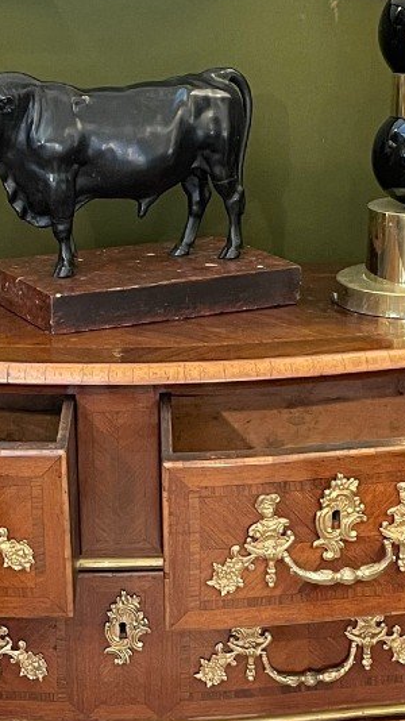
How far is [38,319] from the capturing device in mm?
1637

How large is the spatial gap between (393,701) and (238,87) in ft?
2.37

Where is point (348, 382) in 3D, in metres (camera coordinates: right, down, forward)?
(0.17, 0.03, 1.71)

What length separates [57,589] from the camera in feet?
4.87

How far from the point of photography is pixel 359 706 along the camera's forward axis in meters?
1.68

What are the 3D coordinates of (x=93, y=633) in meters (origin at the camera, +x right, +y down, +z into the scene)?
(-0.12, 0.30, 1.61)

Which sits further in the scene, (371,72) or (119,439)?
(371,72)

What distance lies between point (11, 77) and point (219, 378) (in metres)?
0.42

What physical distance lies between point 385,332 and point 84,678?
501mm

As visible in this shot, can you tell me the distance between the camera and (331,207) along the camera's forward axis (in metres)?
2.02

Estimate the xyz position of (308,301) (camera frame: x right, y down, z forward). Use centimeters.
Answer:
(12, -7, 176)

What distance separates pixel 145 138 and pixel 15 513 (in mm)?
478

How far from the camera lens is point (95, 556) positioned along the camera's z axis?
1598 mm

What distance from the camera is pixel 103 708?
1638 millimetres

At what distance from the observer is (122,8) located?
1.93 m

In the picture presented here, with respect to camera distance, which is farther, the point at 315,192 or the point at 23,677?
the point at 315,192

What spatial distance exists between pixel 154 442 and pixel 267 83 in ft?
2.01

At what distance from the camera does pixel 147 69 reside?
1.96 metres

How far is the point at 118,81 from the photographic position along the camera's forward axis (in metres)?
1.96

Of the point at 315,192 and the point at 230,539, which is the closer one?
the point at 230,539

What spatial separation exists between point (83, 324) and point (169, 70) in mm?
479
